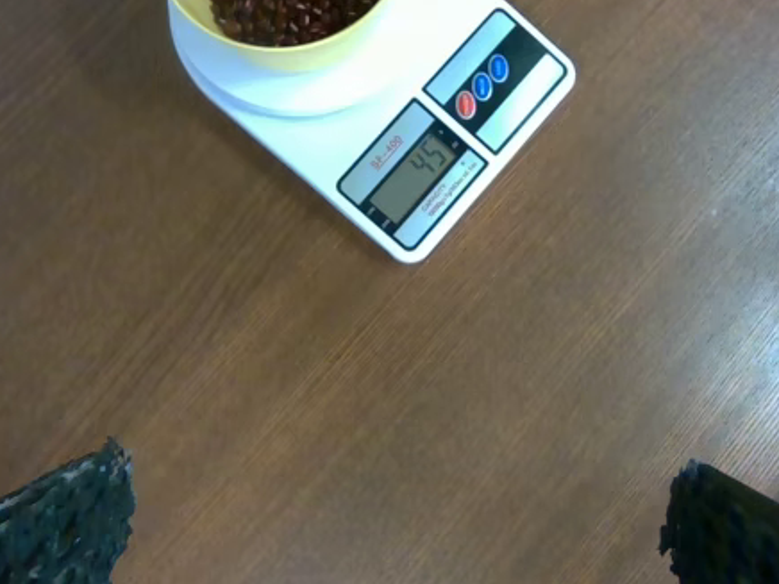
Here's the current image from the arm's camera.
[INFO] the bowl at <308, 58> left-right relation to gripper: Left
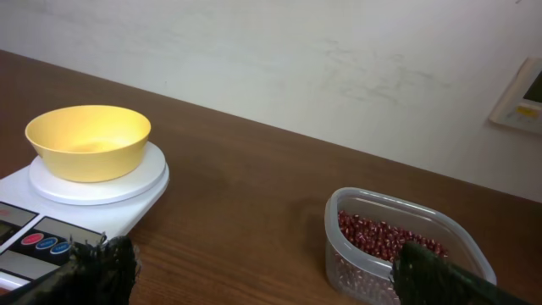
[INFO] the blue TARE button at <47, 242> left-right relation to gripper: Left
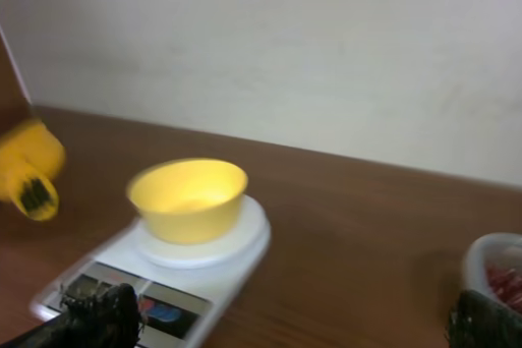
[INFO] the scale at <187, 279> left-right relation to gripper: Left
